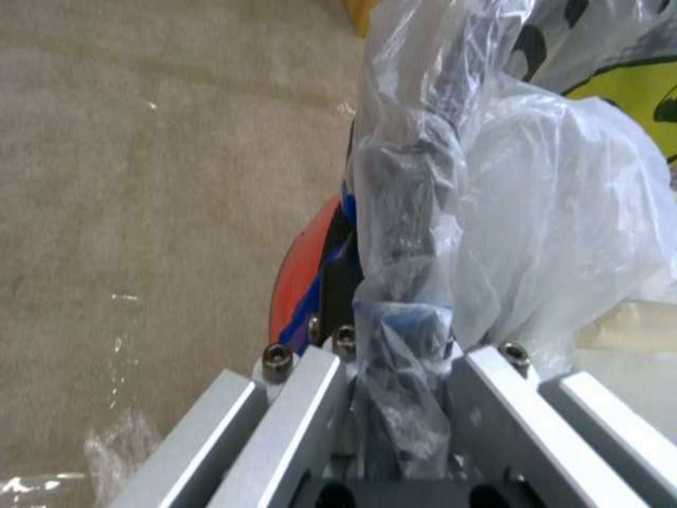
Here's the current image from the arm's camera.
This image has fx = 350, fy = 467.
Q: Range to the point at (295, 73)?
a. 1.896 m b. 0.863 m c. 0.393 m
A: b
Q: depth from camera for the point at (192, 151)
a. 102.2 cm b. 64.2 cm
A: b
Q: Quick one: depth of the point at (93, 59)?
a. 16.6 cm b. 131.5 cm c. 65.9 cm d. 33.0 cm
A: c
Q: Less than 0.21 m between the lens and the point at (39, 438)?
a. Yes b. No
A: b
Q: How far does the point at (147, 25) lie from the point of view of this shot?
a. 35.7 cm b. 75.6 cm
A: b
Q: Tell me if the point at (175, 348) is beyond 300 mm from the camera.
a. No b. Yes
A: b
